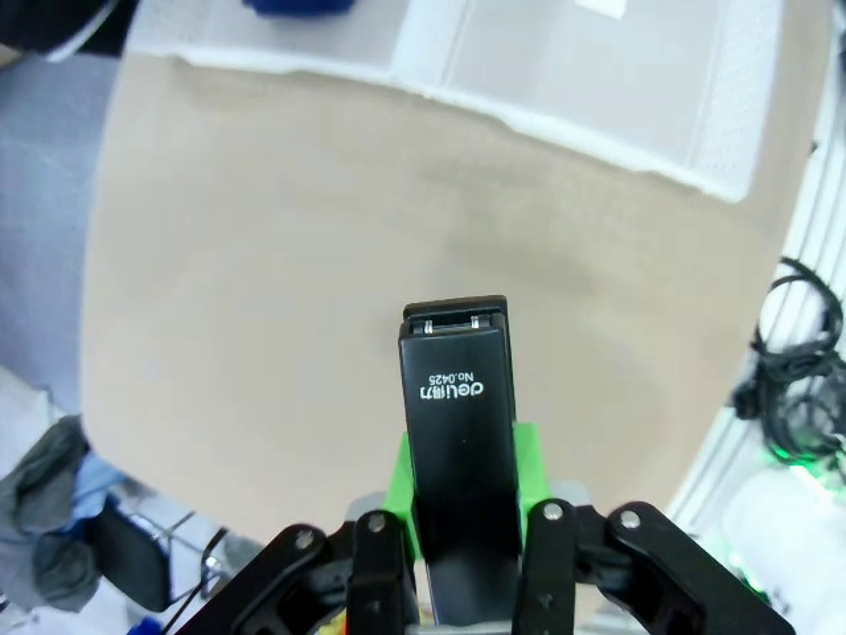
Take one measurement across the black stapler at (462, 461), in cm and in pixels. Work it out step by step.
Physical span ≈ 2.7 cm
Opposite edges: (411, 466), (516, 457)
Apparent span = √((516 − 411)² + (466 − 457)²) = 105 px
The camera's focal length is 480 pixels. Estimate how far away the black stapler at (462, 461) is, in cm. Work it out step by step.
Depth = focal length × physical span ÷ apparent span = 480 × 2.7 ÷ 105 = 12.3 cm
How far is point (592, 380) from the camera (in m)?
0.348
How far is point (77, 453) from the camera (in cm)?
126.4
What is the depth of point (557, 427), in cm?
36.2
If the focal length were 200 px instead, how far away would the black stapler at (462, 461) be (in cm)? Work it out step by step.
Depth = focal length × physical span ÷ apparent span = 200 × 2.7 ÷ 105 = 5.1 cm
